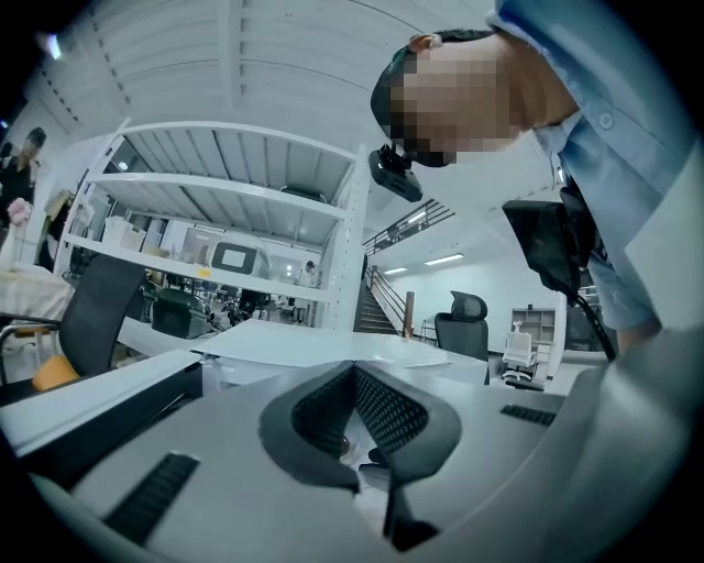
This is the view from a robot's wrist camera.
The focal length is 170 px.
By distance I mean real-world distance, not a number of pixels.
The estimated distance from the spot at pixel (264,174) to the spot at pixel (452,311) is 1.573 m.
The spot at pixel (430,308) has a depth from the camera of 4.325 m.
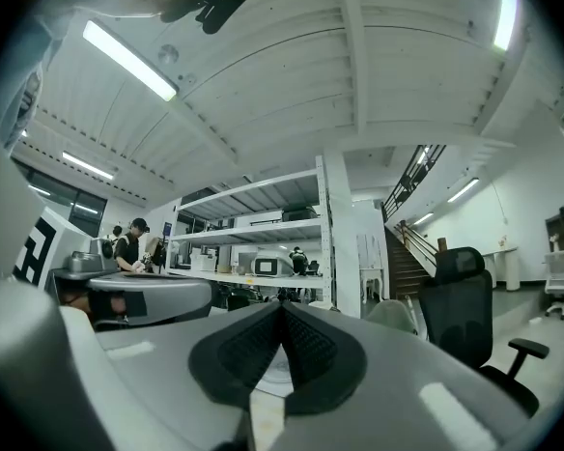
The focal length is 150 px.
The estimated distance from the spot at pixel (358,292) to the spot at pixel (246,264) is 1.094 m.
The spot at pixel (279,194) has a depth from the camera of 1.489 m.
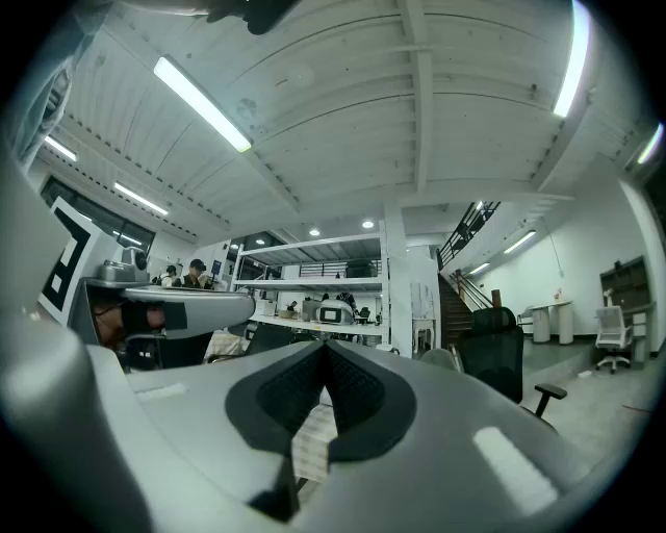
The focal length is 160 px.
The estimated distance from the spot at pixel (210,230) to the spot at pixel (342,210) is 3.611 m.
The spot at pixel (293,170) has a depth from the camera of 1.890 m.
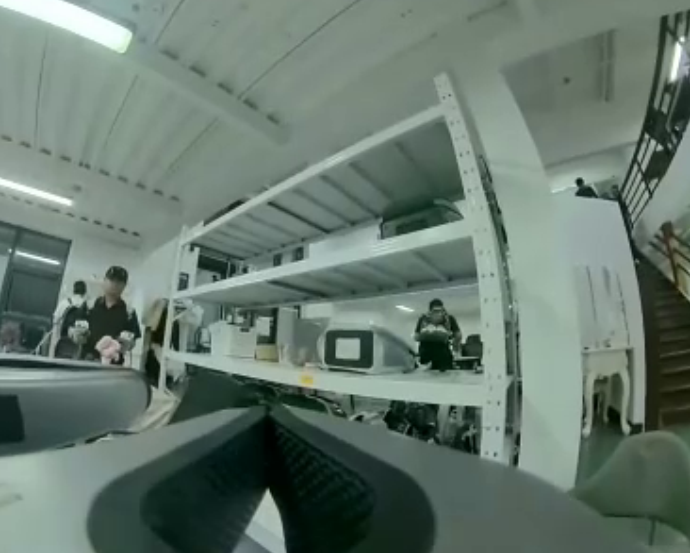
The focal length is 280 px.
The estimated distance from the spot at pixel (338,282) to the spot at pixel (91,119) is 2.561 m.
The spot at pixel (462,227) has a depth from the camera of 0.754 m.
